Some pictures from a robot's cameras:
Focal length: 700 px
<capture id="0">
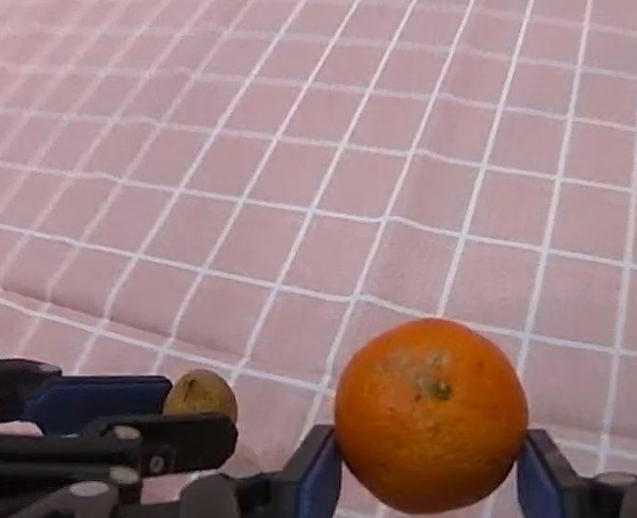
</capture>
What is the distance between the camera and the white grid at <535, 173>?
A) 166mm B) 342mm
B
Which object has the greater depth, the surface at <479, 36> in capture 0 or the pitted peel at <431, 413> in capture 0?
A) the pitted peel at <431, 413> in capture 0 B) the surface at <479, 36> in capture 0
B
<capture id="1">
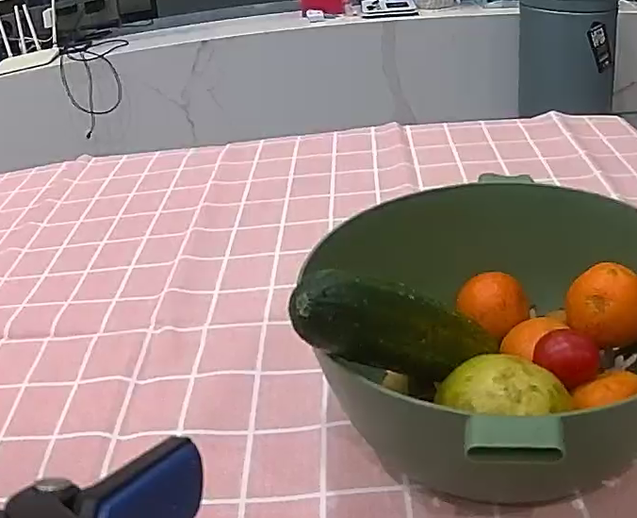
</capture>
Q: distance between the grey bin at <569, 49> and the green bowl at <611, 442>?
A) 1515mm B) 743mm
A
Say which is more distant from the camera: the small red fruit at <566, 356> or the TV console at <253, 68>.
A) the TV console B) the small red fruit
A
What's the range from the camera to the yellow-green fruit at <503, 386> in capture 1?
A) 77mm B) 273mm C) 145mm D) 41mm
B
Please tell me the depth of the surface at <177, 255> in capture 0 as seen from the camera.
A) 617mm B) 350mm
B
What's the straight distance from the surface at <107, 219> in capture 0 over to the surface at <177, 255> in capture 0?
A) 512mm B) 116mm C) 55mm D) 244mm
C
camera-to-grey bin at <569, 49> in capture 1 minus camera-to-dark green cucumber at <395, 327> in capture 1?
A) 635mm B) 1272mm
B
